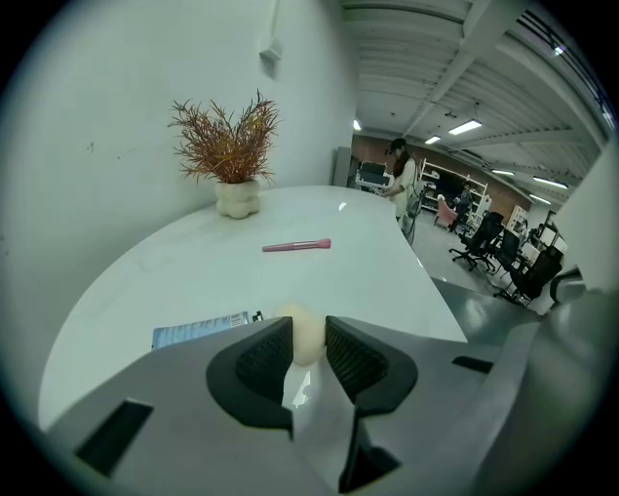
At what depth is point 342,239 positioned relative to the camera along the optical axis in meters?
0.286

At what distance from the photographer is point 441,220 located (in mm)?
3701

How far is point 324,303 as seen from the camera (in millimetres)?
161

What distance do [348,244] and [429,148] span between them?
6.671m

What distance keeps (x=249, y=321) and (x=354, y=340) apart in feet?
0.280

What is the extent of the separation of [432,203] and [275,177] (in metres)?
6.207

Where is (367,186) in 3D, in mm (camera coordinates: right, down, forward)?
(1640, -1759, 3854)

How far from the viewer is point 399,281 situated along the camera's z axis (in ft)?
0.652

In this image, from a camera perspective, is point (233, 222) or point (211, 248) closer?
point (211, 248)

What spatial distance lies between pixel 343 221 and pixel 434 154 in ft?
21.639

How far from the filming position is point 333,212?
419 millimetres

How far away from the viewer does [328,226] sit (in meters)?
0.333

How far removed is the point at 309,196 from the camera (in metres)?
0.550

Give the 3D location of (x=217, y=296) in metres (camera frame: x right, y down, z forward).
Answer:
(-0.105, 0.056, 0.150)

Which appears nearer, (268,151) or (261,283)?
(261,283)

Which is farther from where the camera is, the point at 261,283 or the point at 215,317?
the point at 261,283

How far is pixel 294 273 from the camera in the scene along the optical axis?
0.641ft
